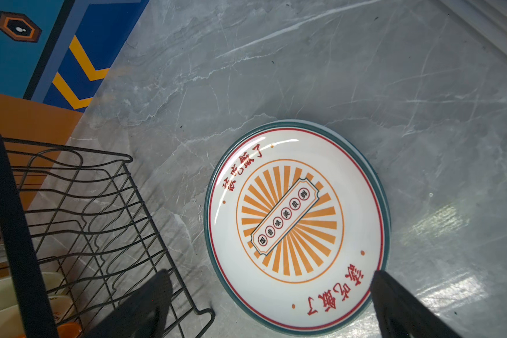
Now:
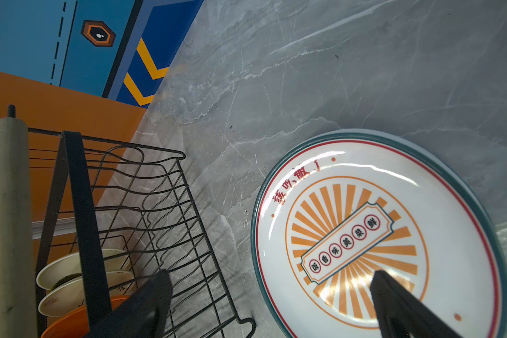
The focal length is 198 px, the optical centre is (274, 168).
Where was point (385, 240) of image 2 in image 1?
[314, 206]
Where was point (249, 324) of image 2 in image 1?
[208, 314]
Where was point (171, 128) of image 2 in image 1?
[115, 132]
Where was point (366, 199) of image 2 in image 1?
[298, 176]
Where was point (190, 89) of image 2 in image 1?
[135, 91]
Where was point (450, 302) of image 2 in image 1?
[358, 243]
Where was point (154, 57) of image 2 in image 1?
[91, 57]
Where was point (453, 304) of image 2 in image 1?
[360, 244]
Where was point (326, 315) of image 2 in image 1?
[274, 280]
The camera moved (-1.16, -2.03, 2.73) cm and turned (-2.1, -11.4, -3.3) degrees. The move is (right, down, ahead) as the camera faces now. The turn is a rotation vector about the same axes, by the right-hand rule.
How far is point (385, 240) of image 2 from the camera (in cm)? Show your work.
Same point in image 1: (314, 206)
Lens distortion: small
Without the rotation = (314, 206) rotated by (2.1, 11.4, 3.3) degrees = (355, 204)
Parallax in y = 204 - 240 = -36 px
Pixels from centre = 204 - 168 = 36 px
Depth = (focal length * move down - pixels from centre * move ahead) / parallax = (198 * (-2.03) - 36 * 2.73) / (-36) = (-401.94 - 98.28) / (-36) = -500.22 / (-36) = 13.9 cm
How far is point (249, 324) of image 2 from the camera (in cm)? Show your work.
Same point in image 1: (208, 314)
Lens distortion: small, but non-square pixels can throw off triangulation
Depth by eye ≈ 26.4 cm
